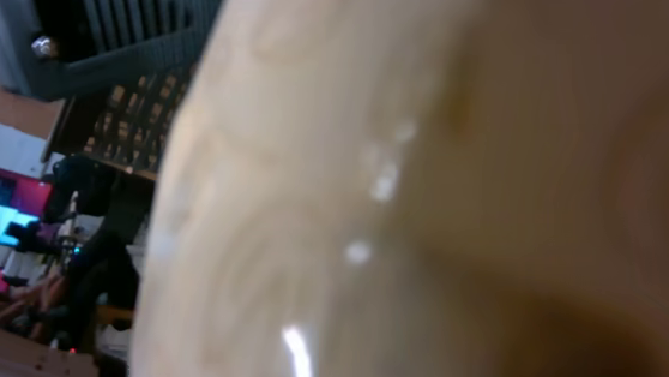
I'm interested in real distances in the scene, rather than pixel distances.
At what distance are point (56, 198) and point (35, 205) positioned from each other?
18.2 centimetres

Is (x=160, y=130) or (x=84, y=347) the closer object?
(x=160, y=130)

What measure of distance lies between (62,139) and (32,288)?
1.767 m

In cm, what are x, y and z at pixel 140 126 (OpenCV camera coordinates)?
(-25.2, -8.0, 49.3)

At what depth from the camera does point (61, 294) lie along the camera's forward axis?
1.639 metres

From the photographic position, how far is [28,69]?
0.385ft

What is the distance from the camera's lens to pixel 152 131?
0.504 meters

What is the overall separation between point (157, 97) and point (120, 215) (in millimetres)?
2993

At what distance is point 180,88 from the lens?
0.491 meters

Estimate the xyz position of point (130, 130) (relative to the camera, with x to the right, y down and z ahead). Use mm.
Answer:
(-265, -75, 490)

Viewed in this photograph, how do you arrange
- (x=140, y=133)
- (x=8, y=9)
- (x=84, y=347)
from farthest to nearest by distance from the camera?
(x=84, y=347), (x=140, y=133), (x=8, y=9)

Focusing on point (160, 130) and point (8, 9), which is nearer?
point (8, 9)

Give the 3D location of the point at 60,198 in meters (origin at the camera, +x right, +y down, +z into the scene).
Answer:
(-1.915, 0.070, 2.607)

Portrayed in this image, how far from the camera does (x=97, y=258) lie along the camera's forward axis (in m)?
1.869

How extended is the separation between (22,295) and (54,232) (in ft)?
2.127

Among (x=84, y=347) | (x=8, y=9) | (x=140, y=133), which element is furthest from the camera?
(x=84, y=347)

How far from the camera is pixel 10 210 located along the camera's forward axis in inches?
90.20

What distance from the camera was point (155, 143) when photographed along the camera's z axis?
51.5cm

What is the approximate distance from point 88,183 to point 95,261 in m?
1.600

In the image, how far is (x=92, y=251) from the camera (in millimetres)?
1902

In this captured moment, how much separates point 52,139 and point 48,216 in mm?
2460

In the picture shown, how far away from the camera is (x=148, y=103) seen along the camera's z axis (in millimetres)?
482
